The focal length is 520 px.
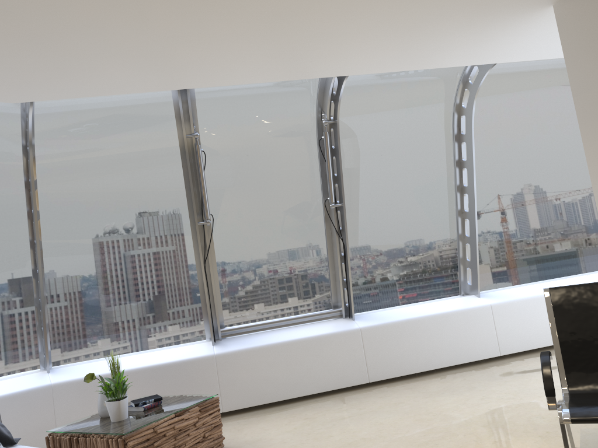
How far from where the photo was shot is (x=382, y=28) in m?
3.66

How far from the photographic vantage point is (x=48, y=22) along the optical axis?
2.93 metres

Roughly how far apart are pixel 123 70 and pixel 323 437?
313 centimetres

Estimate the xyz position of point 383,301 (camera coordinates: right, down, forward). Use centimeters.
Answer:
(100, 91, 610)

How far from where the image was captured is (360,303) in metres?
6.04

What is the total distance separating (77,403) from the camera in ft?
16.1

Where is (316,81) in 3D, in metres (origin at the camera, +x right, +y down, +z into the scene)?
(0.17, -1.43, 5.22)

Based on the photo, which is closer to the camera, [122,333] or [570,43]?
[570,43]

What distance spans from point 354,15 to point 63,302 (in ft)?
13.2

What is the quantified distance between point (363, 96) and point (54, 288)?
3.77 meters

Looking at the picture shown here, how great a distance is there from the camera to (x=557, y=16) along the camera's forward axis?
370 centimetres

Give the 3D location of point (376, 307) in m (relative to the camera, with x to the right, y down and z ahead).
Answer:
(0.91, 0.98, 6.09)

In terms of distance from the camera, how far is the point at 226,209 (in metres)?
5.53

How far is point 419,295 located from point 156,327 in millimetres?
3037

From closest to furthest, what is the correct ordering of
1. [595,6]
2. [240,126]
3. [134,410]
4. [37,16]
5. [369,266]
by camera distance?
[37,16]
[595,6]
[134,410]
[240,126]
[369,266]

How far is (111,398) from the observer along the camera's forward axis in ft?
12.7

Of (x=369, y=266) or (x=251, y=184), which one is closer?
(x=251, y=184)

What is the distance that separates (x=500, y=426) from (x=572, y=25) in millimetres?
2860

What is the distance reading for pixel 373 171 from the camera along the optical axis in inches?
229

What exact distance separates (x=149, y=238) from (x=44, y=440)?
6.90ft

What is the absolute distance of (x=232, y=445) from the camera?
4197 mm

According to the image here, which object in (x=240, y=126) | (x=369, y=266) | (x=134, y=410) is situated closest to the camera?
(x=134, y=410)

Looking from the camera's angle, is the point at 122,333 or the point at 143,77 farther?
the point at 122,333
